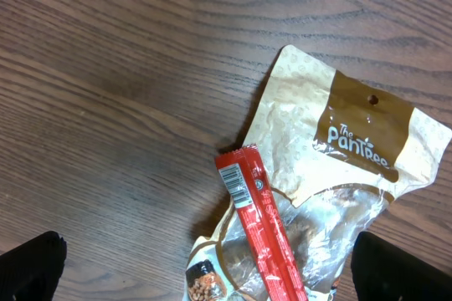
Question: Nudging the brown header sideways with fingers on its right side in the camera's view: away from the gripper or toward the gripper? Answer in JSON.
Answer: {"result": "toward the gripper"}

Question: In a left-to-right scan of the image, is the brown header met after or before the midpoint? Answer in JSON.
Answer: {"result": "after"}

